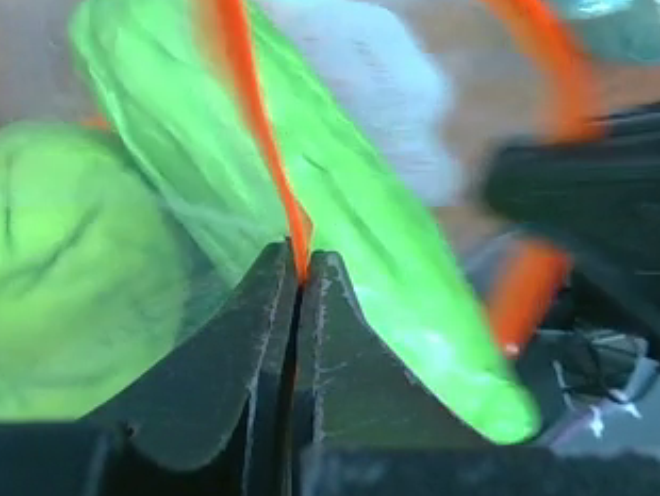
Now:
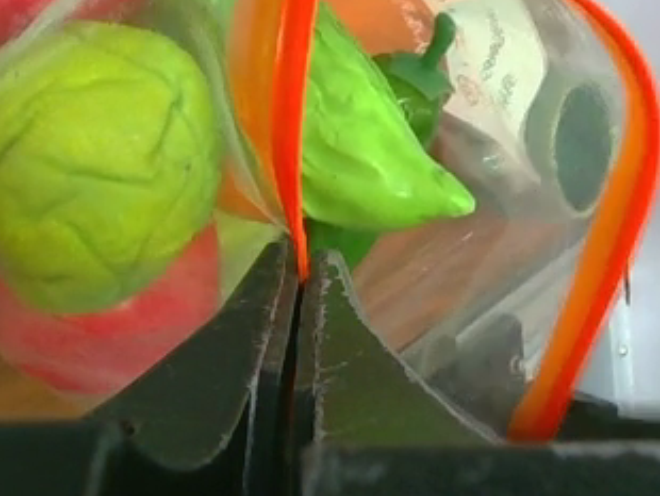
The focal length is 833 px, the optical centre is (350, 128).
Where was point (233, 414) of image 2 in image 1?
on the gripper
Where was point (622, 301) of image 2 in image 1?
out of view
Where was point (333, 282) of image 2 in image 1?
on the gripper
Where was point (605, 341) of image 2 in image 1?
out of view
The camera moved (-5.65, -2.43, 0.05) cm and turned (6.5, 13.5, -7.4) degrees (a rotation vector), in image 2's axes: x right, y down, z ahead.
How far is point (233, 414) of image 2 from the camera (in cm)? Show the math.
Match in image 1: it moves with the camera, so can't triangulate
Estimated depth ~ 7.6 cm
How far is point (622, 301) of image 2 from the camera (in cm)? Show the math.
Match in image 1: out of view, so can't triangulate
Estimated depth ~ 77.9 cm
